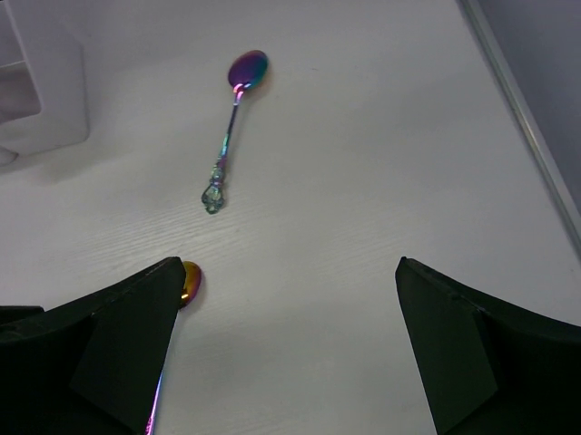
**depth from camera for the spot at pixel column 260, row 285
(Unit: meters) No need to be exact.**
I'd estimate 0.37 meters.

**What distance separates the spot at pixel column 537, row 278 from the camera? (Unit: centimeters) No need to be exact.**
It's about 34 centimeters away.

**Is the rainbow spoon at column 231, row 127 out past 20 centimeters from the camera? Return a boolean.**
True

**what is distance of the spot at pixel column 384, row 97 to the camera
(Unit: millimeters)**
The spot at pixel column 384, row 97 sits about 390 millimeters away.

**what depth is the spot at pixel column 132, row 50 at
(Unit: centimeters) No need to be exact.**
About 44 centimeters from the camera.

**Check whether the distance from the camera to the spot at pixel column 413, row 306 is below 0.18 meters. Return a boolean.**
True

